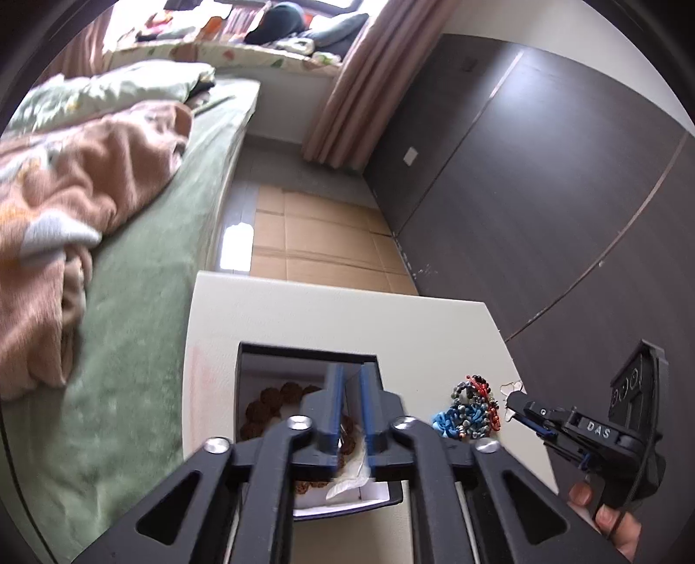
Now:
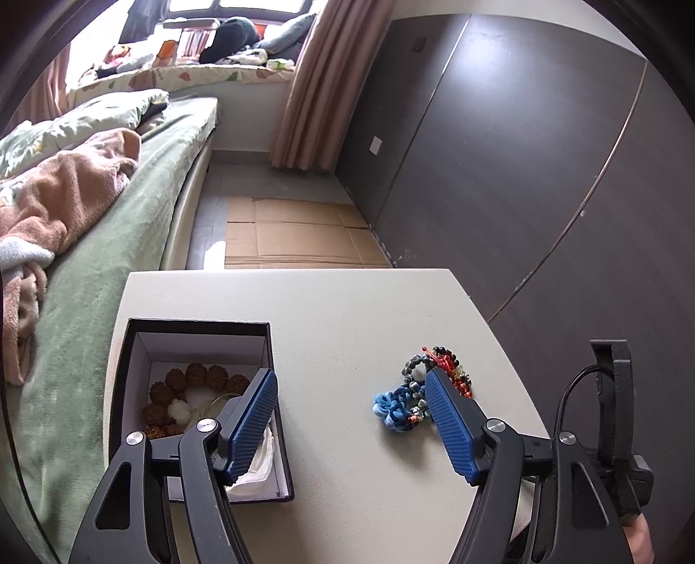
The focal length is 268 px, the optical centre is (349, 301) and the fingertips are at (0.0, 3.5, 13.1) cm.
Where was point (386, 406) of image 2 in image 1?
[443, 424]
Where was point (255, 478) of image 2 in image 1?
[355, 484]
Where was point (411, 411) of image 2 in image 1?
[458, 429]
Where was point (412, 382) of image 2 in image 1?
[460, 405]
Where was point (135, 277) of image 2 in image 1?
[203, 279]
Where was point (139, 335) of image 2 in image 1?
[242, 355]
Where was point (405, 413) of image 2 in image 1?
[457, 431]
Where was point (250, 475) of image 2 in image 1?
[349, 482]
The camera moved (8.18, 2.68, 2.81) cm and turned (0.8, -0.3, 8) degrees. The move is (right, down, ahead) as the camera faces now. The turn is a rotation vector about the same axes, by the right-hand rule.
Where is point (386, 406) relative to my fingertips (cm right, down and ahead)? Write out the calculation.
Same point in image 1: (443, 424)
Lens distortion: too large to triangulate
Depth ≈ 21.1 cm
Right of the camera ≈ 3.1 cm
Down from the camera ≈ 8.8 cm
Offset = (right, down, depth) − fingertips = (3.1, 8.8, 21.1) − (0.0, 3.5, 13.1) = (3.1, 5.3, 8.0) cm
Is that point where the fingertips would close? no
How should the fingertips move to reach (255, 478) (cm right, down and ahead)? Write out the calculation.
Same point in image 1: (355, 484)
Lens distortion: too large to triangulate
Depth ≈ 12.9 cm
Right of the camera ≈ -5.7 cm
Down from the camera ≈ 10.7 cm
Offset = (right, down, depth) − fingertips = (-5.7, 10.7, 12.9) − (0.0, 3.5, 13.1) = (-5.7, 7.2, -0.2) cm
Is that point where the fingertips would close? no
